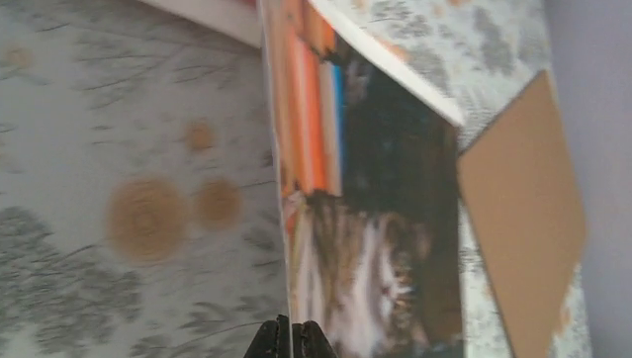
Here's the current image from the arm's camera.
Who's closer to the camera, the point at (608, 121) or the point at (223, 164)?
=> The point at (223, 164).
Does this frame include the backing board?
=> Yes.
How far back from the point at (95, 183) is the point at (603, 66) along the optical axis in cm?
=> Around 58.8cm.
